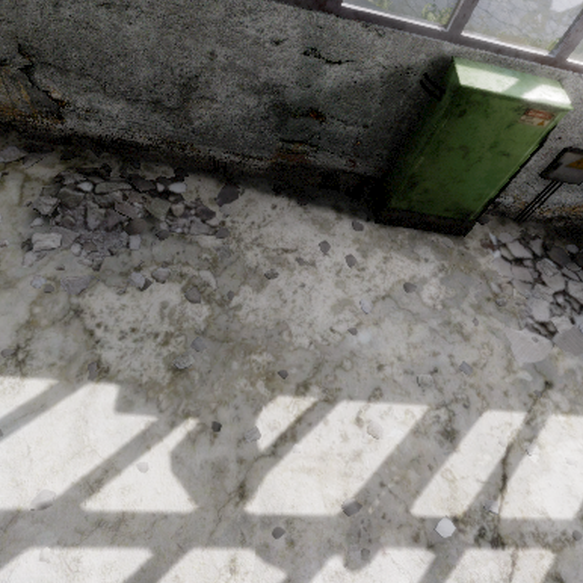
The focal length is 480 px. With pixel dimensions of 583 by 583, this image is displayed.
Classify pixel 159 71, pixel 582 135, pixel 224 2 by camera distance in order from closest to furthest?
pixel 224 2 < pixel 159 71 < pixel 582 135

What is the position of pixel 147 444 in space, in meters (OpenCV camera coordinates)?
(-1.34, 1.40, 4.91)

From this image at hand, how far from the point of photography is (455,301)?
641 centimetres

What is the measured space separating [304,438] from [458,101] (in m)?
3.88

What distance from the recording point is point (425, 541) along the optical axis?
5.03 meters

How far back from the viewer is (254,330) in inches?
222

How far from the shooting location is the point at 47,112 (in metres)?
5.76

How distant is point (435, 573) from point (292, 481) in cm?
158

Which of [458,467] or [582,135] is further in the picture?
[582,135]

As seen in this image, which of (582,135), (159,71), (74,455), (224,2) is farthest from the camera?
(582,135)

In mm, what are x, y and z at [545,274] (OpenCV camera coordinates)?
(3737, -281, 6903)

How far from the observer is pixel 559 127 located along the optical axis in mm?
5681

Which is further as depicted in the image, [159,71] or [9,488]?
[159,71]

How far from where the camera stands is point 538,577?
5.09 meters

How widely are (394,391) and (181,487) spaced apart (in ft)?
7.95

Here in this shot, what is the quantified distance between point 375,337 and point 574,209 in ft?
13.1

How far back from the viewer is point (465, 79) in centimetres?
466

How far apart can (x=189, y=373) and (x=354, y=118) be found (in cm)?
349

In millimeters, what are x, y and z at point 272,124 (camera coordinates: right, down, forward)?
(-228, -2098, 5803)

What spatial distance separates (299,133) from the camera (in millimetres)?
5925

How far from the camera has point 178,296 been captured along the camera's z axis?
5.64 m

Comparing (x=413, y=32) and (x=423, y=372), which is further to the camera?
(x=423, y=372)

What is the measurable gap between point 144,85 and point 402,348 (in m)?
4.32
